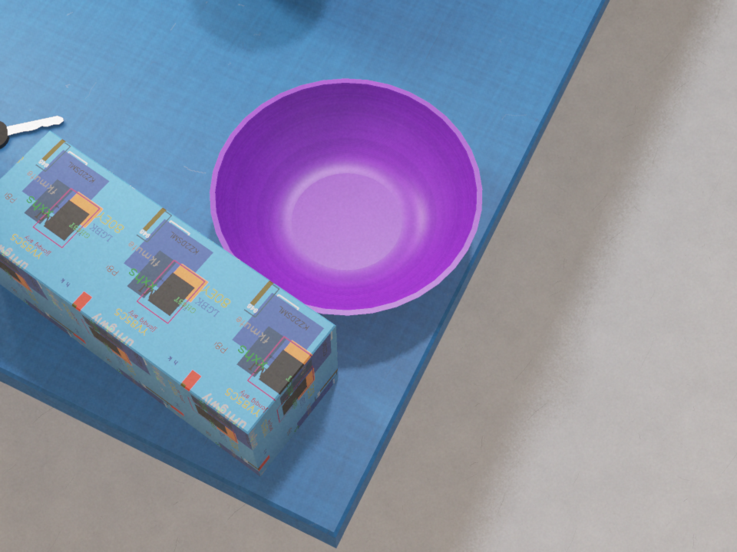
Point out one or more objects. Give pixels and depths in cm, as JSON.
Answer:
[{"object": "bowl", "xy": [347, 195], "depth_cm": 65.9}]

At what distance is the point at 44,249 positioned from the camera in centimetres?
56.1

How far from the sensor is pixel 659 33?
5.226 feet

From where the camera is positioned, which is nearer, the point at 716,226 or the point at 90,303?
the point at 90,303

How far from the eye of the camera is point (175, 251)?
0.56 m

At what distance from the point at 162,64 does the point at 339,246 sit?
0.17 meters

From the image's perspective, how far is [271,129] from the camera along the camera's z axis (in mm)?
651

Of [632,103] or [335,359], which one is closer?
[335,359]

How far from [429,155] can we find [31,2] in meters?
0.29

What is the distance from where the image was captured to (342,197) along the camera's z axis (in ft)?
2.16

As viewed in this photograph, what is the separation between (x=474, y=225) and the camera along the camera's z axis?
611 millimetres

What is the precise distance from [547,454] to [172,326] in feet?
2.81

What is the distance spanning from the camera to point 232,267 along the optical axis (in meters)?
0.56

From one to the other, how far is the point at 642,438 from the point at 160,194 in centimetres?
84.4

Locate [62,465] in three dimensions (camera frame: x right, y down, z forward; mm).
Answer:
(-362, 225, 1308)

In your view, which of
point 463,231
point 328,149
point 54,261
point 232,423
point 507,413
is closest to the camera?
point 232,423

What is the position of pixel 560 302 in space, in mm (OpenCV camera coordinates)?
(245, 34, 1406)

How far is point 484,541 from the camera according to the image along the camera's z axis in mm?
1274
